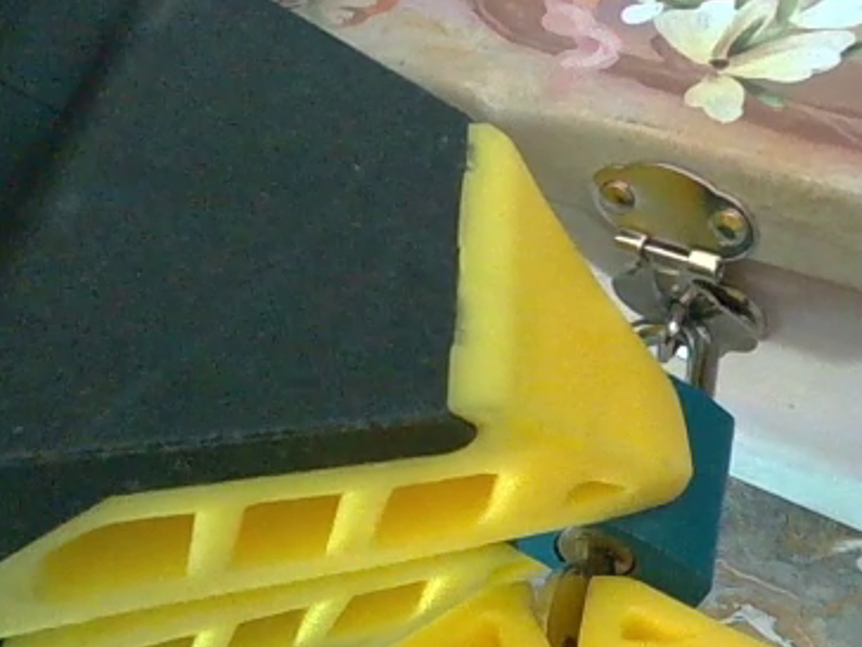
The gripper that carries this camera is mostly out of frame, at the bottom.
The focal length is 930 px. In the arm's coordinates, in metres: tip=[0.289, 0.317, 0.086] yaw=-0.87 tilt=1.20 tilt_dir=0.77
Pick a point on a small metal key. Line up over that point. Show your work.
Small metal key: at (569, 593)
Spot straight below the gripper: (567, 638)
Offset right in the picture: about 0.001 m
Offset up in the picture: about 0.002 m
Picture right, in the arm's axes = (cos(yaw), sin(yaw)) = (cos(-0.87), sin(-0.87)) = (0.645, -0.764)
Picture up, in the arm's axes = (-sin(yaw), cos(yaw)) = (0.764, 0.645)
Move = offset right * picture right + offset up * picture up = 0.001 * (0.645, -0.764) + 0.002 * (0.764, 0.645) = (0.002, 0.001) m
New position = tip + move = (0.289, 0.317) + (0.002, 0.001) = (0.291, 0.318) m
Length of the move = sqrt(0.002^2 + 0.001^2) = 0.002 m
Lined up before the move (within 0.02 m)? 0.002 < 0.02, so yes
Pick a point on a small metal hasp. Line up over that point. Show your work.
Small metal hasp: at (673, 219)
Spot straight below the gripper: (567, 638)
Offset right in the picture: about 0.016 m
Offset up in the picture: about 0.050 m
Picture right, in the arm's axes = (cos(yaw), sin(yaw)) = (cos(-0.87), sin(-0.87)) = (0.645, -0.764)
Picture up, in the arm's axes = (-sin(yaw), cos(yaw)) = (0.764, 0.645)
Move = offset right * picture right + offset up * picture up = 0.016 * (0.645, -0.764) + 0.050 * (0.764, 0.645) = (0.049, 0.020) m
New position = tip + move = (0.289, 0.317) + (0.049, 0.020) = (0.338, 0.337) m
Length of the move = sqrt(0.049^2 + 0.020^2) = 0.053 m
Lined up before the move (within 0.02 m)? 0.053 >= 0.02, so no
